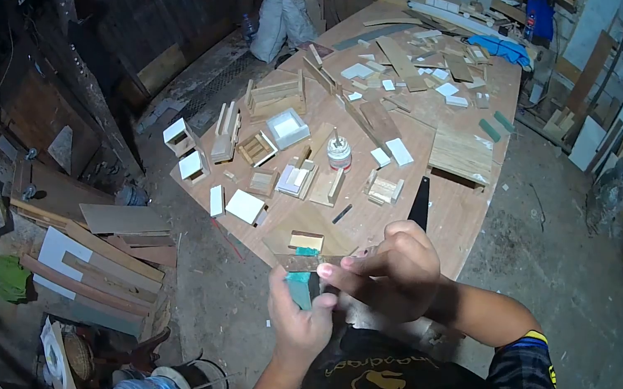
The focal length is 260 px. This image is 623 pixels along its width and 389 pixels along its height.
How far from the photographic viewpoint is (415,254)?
0.648 ft

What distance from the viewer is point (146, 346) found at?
3.983 feet

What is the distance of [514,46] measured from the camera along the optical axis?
1.029 m

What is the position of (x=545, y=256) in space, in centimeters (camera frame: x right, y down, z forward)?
(173.8, 45.3, 125.6)

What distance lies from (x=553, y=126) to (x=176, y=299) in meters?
3.593

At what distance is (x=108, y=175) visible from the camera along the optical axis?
2.465 metres

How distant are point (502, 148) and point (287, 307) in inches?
41.87

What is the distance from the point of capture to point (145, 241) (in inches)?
60.52

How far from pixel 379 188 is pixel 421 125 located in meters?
0.363

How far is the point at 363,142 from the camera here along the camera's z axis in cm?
94.3

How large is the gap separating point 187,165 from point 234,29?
4.079 m

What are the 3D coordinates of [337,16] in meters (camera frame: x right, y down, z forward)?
(0.293, -2.179, 2.543)

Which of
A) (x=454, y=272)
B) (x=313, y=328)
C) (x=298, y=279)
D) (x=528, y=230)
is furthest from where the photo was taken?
(x=528, y=230)

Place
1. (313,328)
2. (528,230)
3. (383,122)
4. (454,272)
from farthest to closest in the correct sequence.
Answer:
(528,230) > (383,122) > (454,272) > (313,328)

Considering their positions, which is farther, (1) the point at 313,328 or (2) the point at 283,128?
(2) the point at 283,128

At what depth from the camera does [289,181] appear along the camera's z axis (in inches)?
34.64

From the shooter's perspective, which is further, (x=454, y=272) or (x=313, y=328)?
(x=454, y=272)

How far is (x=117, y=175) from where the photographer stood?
2498 millimetres

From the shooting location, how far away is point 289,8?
2.177 meters

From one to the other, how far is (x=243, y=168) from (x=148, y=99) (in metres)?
3.003

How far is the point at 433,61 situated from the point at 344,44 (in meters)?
0.514

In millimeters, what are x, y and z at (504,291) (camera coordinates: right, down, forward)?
(1270, 632, 1236)
